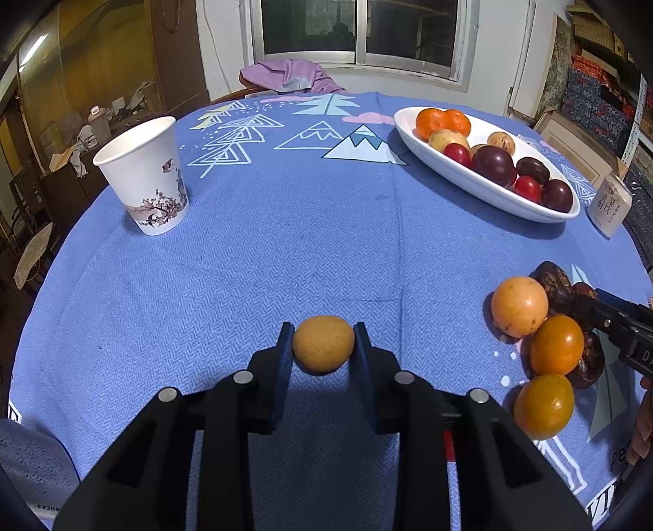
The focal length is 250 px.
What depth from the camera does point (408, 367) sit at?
0.116 meters

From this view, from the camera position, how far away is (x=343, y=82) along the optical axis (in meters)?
1.005

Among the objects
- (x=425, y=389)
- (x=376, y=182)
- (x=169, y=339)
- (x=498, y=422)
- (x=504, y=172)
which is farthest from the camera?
(x=376, y=182)

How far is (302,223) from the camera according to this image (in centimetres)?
18.1

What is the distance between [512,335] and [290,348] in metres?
0.126

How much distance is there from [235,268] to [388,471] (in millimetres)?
145

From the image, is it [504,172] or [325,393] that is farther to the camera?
[504,172]

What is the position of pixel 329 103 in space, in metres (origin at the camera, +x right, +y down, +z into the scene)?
(0.011, -0.286, 0.365)

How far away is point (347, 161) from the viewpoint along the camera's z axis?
23.9cm

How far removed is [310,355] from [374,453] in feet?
0.184

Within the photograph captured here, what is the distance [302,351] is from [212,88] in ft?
4.753

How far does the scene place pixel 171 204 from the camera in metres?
0.171

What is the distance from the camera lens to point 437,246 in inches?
6.54

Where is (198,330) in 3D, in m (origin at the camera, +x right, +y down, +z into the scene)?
(-0.071, 0.035, 0.128)

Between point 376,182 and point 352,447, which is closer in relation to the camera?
point 352,447

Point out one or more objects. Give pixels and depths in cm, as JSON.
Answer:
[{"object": "small firm fruit", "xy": [323, 343], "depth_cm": 10.4}]

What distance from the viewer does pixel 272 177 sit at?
0.725 ft

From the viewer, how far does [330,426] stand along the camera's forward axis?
0.099 metres
